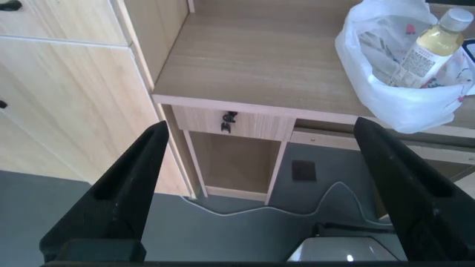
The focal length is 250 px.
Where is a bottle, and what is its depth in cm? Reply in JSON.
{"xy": [439, 41], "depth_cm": 40.6}
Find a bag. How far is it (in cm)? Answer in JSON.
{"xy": [387, 23], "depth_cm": 58.8}
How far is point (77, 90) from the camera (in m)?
0.539
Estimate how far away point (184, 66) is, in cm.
55.7
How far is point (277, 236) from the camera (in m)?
1.013
